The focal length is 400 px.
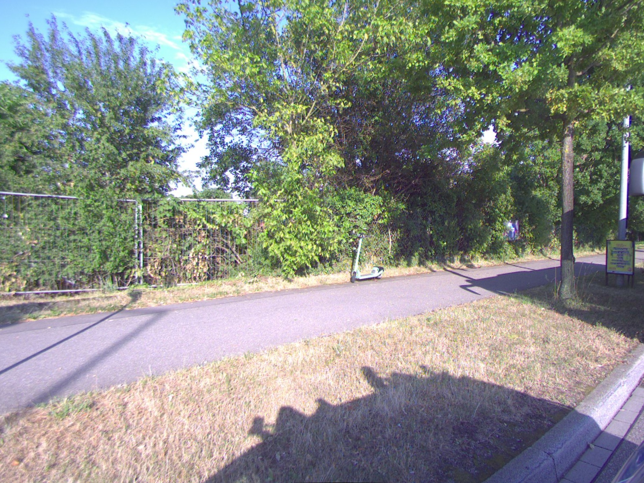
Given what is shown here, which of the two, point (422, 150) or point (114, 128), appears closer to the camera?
point (114, 128)

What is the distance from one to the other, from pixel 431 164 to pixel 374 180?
6.53 feet

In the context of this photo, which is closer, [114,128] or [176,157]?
[114,128]

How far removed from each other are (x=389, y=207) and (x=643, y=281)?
7.44 m

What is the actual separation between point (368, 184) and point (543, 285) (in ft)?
17.4

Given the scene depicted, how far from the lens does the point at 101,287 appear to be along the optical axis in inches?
323

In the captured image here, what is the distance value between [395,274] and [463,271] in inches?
101

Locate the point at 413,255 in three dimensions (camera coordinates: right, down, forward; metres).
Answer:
(2.88, 0.43, 12.45)

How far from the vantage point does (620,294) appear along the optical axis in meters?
8.62

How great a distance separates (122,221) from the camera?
27.3 ft

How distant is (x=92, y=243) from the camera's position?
26.4ft

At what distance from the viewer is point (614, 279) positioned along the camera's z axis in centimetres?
1153

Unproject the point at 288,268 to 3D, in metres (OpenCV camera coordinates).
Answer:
(-0.70, 0.56, 8.65)

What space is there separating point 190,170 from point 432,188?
7.96 meters

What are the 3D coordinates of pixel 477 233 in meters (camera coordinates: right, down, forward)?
(5.93, -0.29, 14.99)

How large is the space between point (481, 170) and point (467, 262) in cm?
322

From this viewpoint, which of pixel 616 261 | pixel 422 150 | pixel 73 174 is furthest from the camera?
pixel 616 261

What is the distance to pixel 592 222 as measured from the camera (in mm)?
26362

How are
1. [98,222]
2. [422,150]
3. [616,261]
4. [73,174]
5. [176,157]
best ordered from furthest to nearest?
1. [616,261]
2. [176,157]
3. [422,150]
4. [98,222]
5. [73,174]

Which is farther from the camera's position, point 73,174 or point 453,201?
point 453,201

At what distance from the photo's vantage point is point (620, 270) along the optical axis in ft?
33.7

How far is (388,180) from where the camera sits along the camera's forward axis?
1217 centimetres

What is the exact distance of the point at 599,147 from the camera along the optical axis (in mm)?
14461
